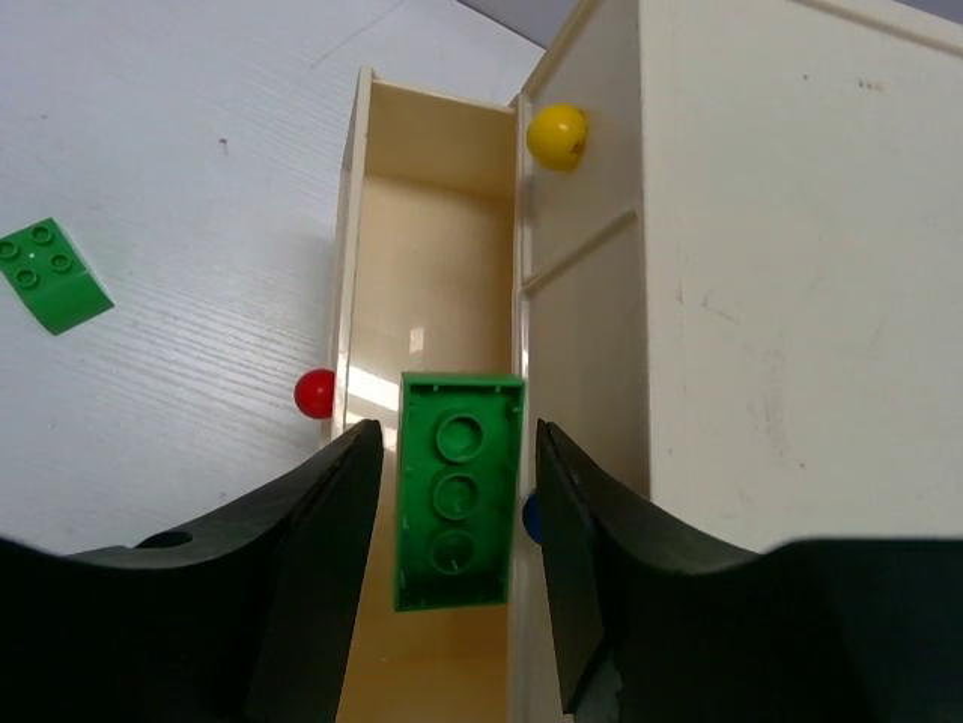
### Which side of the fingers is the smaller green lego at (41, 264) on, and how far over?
210 millimeters to the left

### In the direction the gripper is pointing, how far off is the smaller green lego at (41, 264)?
137 millimeters

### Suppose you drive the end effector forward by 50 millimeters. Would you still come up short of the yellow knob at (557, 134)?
yes

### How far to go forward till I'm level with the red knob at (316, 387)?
50 millimeters

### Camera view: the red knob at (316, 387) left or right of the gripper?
left

